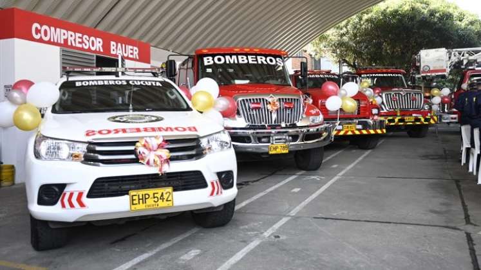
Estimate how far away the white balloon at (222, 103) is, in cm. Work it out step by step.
Edge pixels: (221, 96), (221, 111)
Physical size ~ 22.7 cm
Apparent size = 111 - 96 = 15 px
Focal length ~ 470 px
Depth = focal length * physical size / apparent size = 470 * 22.7 / 15 = 711.3 cm
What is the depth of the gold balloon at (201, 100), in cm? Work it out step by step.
Edge pixels: (191, 101), (215, 101)
Physical size ~ 32.3 cm
Apparent size = 215 - 191 = 24 px
Depth = focal length * physical size / apparent size = 470 * 32.3 / 24 = 632.5 cm
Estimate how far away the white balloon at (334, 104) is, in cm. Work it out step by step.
Edge pixels: (325, 103), (342, 103)
Physical size ~ 34.2 cm
Apparent size = 342 - 325 = 17 px
Depth = focal length * physical size / apparent size = 470 * 34.2 / 17 = 945.5 cm
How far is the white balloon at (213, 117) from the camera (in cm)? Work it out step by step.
Edge pixels: (203, 112), (224, 124)
Physical size ~ 33.4 cm
Apparent size = sqrt((224 - 203)**2 + (124 - 112)**2) = 24 px
Depth = focal length * physical size / apparent size = 470 * 33.4 / 24 = 654.1 cm
